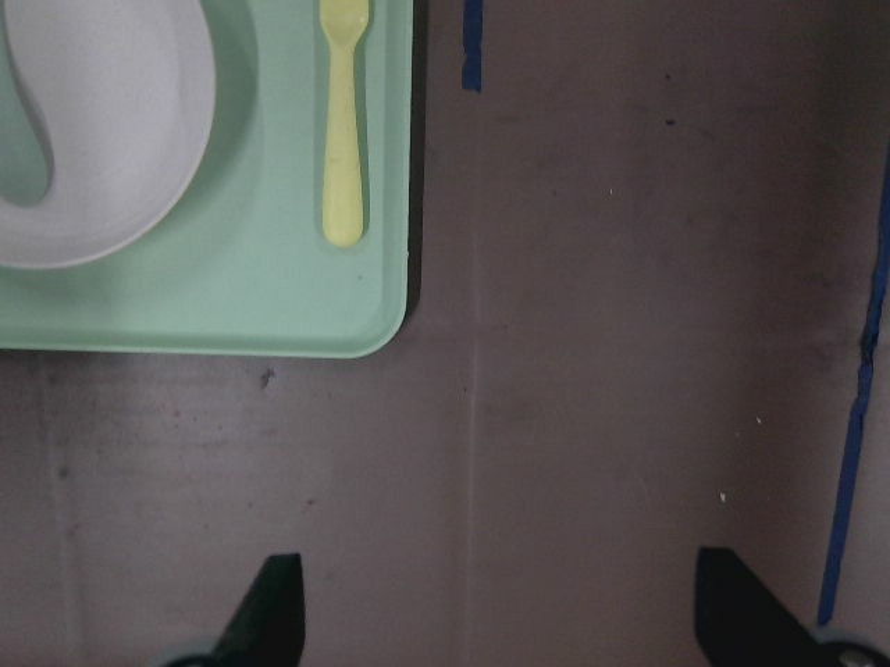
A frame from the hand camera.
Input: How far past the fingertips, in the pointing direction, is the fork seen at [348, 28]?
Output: 19.4 centimetres
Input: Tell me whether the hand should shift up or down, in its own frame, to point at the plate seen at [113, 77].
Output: up
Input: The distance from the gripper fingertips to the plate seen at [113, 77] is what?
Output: 32.4 centimetres
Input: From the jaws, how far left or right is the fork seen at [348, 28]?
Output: left by 6.5 centimetres
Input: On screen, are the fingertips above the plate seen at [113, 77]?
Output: no
